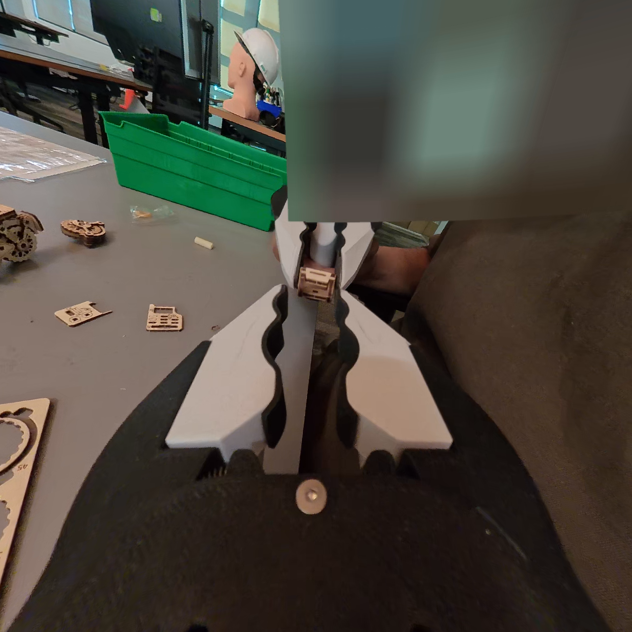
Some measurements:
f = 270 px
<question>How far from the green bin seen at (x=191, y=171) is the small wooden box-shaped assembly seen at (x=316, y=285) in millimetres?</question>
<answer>about 417 millimeters</answer>
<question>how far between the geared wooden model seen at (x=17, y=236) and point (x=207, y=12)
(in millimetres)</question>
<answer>about 1265 millimeters</answer>
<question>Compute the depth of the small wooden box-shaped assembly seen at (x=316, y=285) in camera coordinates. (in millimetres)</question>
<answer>about 149 millimeters</answer>
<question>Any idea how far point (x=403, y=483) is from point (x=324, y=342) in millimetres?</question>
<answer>about 327 millimeters</answer>
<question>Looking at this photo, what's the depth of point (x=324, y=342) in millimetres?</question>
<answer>about 379 millimeters</answer>
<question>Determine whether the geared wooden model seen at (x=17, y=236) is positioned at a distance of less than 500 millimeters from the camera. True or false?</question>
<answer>true</answer>
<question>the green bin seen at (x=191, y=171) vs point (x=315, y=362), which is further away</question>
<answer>the green bin seen at (x=191, y=171)</answer>
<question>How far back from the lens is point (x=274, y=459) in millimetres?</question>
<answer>about 185 millimeters</answer>
